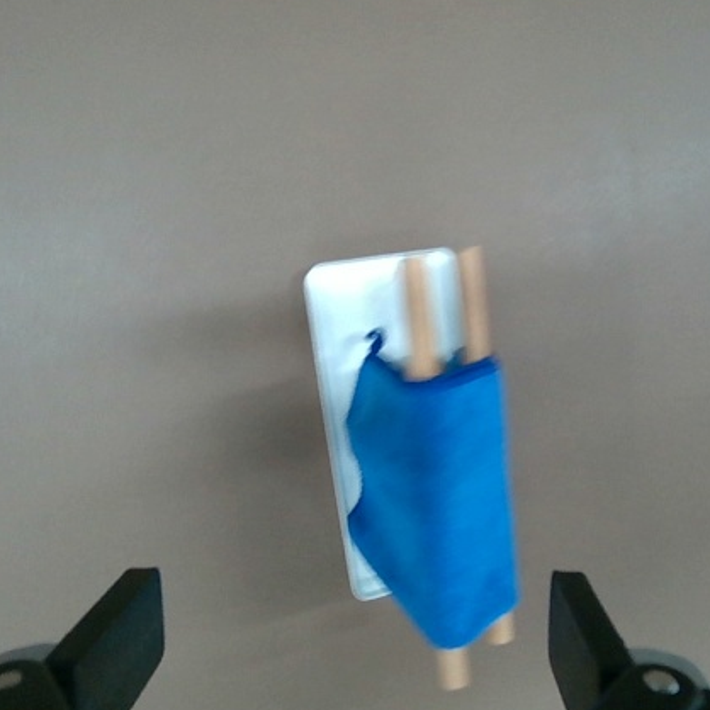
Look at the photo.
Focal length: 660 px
<question>Let me know the length of the blue towel at (432, 520). (in metres) Number only.</question>
<answer>0.151</answer>
<question>What would you say the width of the blue towel at (432, 520) is? (in metres) Number only.</question>
<answer>0.091</answer>
<question>How far away does the blue towel at (432, 520) sit from the point where this was shot? (in metres) Number only.</question>
<answer>0.356</answer>
<question>Measure the straight-line distance from the blue towel at (432, 520) to the white tray at (352, 296). (in metres) Number only.</question>
<answer>0.173</answer>
<question>how far away is the white tray at (352, 296) from the camera in this shot
(in metres) Number only.</question>
<answer>0.457</answer>
